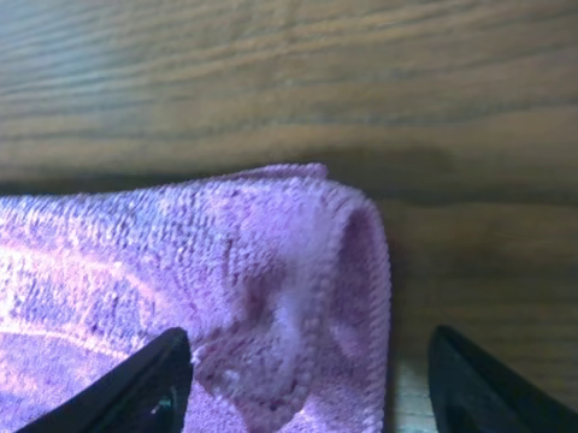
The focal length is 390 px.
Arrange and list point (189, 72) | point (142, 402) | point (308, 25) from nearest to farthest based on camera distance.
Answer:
point (142, 402) → point (308, 25) → point (189, 72)

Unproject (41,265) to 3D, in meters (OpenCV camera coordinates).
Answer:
(-0.092, 0.018, 0.148)

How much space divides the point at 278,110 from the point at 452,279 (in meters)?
0.082

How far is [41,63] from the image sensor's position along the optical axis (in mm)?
204

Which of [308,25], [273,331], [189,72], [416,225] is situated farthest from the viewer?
[189,72]

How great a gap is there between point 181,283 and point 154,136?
0.256 ft

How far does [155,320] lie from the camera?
127 mm

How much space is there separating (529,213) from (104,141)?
169 mm

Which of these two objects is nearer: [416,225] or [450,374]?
[450,374]

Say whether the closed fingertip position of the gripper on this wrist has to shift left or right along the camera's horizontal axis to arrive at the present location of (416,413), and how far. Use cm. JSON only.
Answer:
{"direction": "right", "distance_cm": 3.3}

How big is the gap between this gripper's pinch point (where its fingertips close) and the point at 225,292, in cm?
2.7

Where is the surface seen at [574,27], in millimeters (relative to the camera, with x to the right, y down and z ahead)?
(81, -54, 106)

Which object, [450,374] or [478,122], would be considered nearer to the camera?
[450,374]

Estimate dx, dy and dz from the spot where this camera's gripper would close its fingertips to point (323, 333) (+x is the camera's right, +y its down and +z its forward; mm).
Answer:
(5, -7, -4)

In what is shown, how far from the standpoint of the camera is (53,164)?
0.190 m

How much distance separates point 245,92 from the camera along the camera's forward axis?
14.9 cm

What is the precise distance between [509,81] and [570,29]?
0.067ft

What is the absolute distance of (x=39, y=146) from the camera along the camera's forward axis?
196 mm

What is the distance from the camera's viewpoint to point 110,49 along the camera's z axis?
18.4 centimetres

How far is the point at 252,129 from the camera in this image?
0.146 meters

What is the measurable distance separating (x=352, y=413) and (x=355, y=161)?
77mm

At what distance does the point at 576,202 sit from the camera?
100mm

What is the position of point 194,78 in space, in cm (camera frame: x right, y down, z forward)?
(-3.8, -5.6, 16.1)

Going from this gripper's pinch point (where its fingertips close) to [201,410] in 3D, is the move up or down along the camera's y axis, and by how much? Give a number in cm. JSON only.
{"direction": "down", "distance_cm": 3.2}

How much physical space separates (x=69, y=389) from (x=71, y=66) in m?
0.148

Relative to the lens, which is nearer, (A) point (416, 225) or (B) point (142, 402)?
(B) point (142, 402)

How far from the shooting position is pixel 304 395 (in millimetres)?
90
